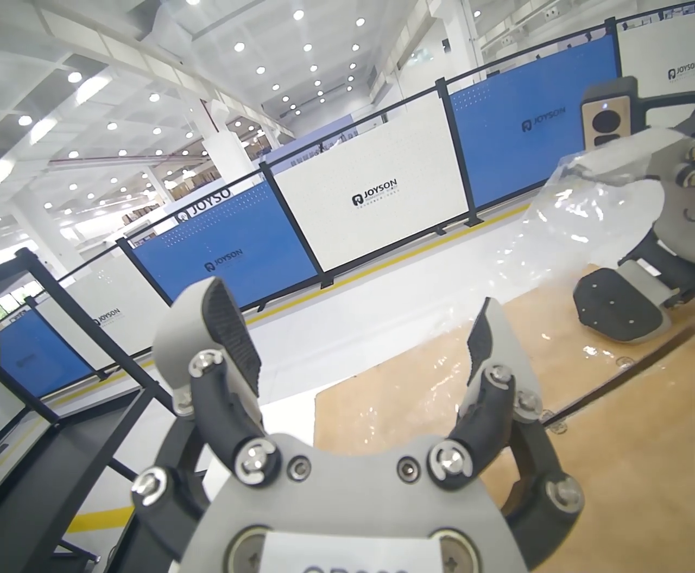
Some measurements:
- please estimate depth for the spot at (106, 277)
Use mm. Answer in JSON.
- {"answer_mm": 2325}
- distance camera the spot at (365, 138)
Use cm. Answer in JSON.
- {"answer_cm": 206.1}
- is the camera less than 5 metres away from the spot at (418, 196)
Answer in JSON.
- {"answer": true}
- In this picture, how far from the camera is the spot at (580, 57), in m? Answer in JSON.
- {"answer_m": 1.842}
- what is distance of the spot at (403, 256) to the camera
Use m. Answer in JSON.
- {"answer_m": 2.442}
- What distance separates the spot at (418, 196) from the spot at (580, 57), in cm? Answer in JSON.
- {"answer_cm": 170.4}
